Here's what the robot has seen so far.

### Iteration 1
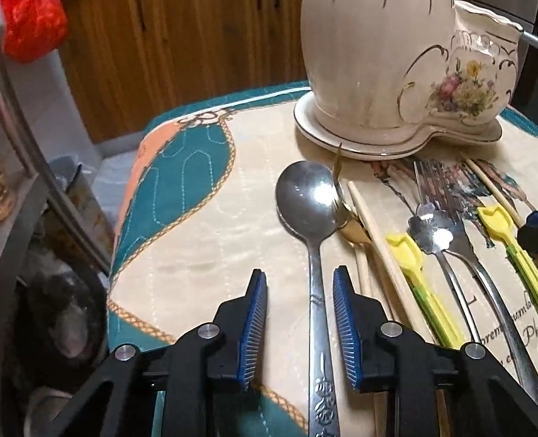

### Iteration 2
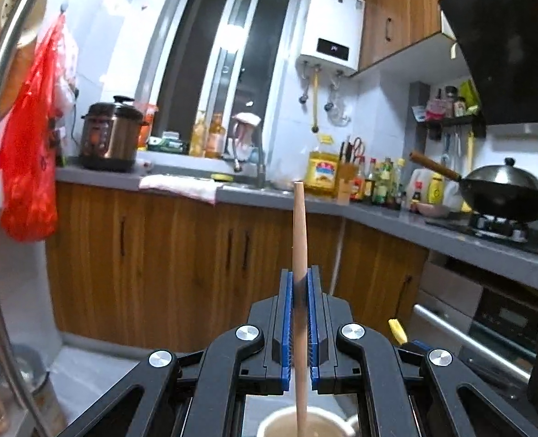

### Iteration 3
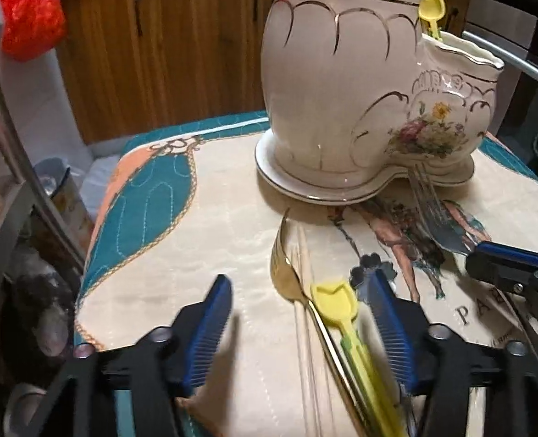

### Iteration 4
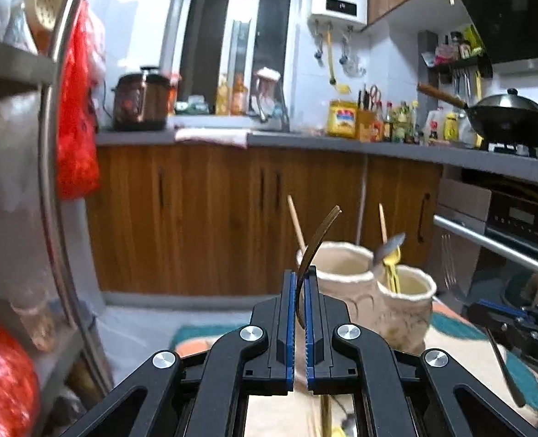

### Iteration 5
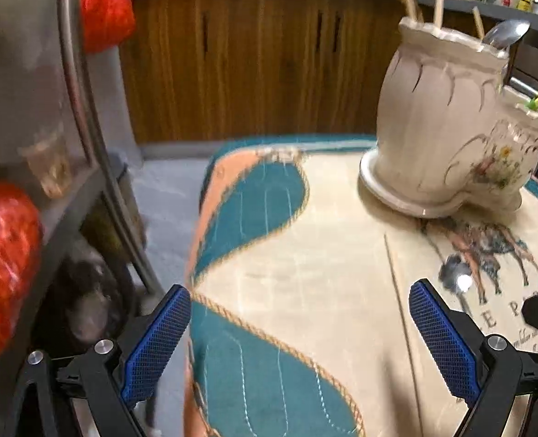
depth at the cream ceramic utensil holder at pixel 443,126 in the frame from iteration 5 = 0.149m
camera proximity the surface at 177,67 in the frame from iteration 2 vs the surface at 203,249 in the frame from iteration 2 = the surface at 203,249 in the frame from iteration 2
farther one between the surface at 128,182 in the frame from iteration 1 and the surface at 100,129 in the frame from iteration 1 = the surface at 100,129 in the frame from iteration 1
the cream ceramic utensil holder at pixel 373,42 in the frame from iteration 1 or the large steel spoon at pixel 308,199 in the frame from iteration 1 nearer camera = the cream ceramic utensil holder
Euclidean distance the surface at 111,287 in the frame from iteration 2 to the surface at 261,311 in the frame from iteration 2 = 1.078m
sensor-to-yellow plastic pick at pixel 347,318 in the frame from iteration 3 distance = 0.133m
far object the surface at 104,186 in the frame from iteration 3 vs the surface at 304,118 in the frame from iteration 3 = the surface at 104,186 in the frame from iteration 3
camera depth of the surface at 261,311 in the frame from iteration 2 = 0.094m
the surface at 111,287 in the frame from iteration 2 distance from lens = 0.951m
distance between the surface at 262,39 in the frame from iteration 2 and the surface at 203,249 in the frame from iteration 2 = 1.398m
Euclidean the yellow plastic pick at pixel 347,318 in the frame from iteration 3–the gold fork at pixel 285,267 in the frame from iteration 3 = 0.043m
